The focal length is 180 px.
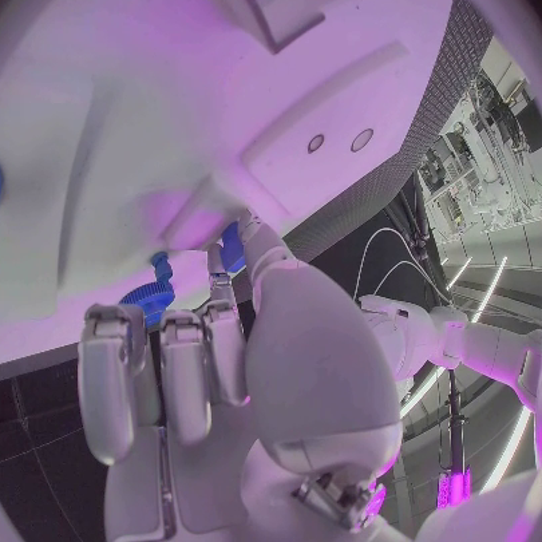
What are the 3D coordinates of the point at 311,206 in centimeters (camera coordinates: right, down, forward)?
(4.5, -5.8, 19.6)

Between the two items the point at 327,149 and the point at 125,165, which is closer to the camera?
the point at 125,165

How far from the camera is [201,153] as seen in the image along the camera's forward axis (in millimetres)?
78

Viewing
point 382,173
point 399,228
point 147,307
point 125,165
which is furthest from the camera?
point 399,228

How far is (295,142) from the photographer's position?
94 millimetres

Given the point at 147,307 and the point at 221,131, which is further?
the point at 147,307

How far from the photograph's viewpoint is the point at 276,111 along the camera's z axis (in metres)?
0.080

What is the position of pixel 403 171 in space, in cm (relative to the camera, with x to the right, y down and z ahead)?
(26.6, -16.3, 29.1)

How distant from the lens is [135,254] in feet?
0.340

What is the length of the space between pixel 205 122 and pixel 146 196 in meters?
0.042

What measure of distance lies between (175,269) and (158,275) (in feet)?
0.126

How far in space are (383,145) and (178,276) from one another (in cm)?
23.9

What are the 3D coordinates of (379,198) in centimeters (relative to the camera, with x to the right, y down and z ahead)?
(26.6, -14.6, 39.0)

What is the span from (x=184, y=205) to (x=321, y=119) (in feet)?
0.292

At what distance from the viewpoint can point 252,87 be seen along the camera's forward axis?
0.062 m

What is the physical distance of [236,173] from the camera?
0.103 meters

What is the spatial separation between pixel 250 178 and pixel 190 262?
0.309 ft

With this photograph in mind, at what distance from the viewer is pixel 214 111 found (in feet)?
0.208

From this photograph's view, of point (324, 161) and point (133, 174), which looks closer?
point (133, 174)

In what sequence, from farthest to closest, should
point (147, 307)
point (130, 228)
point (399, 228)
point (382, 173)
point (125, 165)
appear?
point (399, 228) → point (382, 173) → point (147, 307) → point (130, 228) → point (125, 165)

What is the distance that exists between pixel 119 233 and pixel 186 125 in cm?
6.3

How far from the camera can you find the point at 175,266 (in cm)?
15.4

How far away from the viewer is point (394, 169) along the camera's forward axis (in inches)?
10.08
